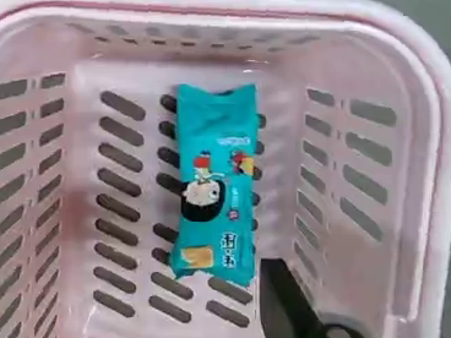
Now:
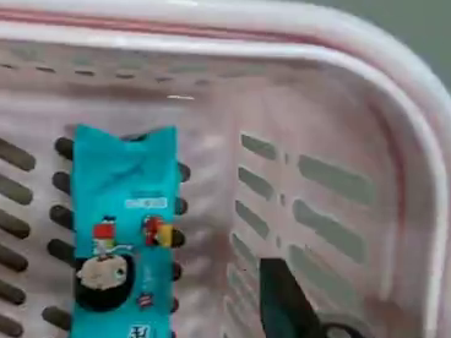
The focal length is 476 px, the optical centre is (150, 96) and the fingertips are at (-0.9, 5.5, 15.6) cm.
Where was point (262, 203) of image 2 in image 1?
[323, 139]
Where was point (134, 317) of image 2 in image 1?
[225, 227]
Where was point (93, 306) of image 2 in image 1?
[194, 218]
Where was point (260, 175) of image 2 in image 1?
[322, 119]
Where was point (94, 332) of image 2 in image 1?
[195, 236]
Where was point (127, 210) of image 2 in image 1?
[219, 146]
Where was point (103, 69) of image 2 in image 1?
[203, 40]
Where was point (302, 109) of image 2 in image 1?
[350, 66]
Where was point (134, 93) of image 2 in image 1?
[221, 59]
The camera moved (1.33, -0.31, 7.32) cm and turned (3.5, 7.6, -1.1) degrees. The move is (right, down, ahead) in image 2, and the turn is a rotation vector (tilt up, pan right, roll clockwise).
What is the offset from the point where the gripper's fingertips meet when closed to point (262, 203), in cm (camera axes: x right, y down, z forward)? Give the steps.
In image 1: (323, 139)
Lens distortion: small
Without the rotation = (323, 139) rotated by (-3.5, -7.6, 1.1) degrees = (254, 169)
Parallax in y = 169 - 203 = -34 px
Pixels from centre = 169 - 96 = 73 px
Depth = (focal length · move down - pixels from centre · move ahead) / parallax = (476 · (-0.31) - 73 · 7.32) / (-34) = (-147.56 - 534.36) / (-34) = -681.92 / (-34) = 20.1 cm
Right of the camera = (x - centre x) · depth / focal length = (262 - 150) · 20.1 / 476 = 4.7 cm
Down from the camera = (y - centre y) · depth / focal length = (203 - 96) · 20.1 / 476 = 4.5 cm
From the fingertips = (right, down, depth) - fingertips = (4.7, 4.5, 20.1) - (-0.9, 5.5, 15.6) = (5.6, -1.0, 4.5) cm
Between the fingers? no
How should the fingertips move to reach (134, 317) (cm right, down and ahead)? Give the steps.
In image 1: (225, 227)
Lens distortion: small
Without the rotation = (225, 227) rotated by (-3.5, -7.6, 1.1) degrees = (159, 258)
Parallax in y = 258 - 317 = -59 px
Pixels from centre = 258 - 96 = 162 px
Depth = (focal length · move down - pixels from centre · move ahead) / parallax = (476 · (-0.31) - 162 · 7.32) / (-59) = (-147.56 - 1185.84) / (-59) = -1333.4 / (-59) = 22.6 cm
Right of the camera = (x - centre x) · depth / focal length = (134 - 150) · 22.6 / 476 = -0.8 cm
Down from the camera = (y - centre y) · depth / focal length = (317 - 96) · 22.6 / 476 = 10.5 cm
From the fingertips = (right, down, depth) - fingertips = (-0.8, 10.5, 22.6) - (-0.9, 5.5, 15.6) = (0.1, 5.0, 7.0) cm
Between the fingers? no
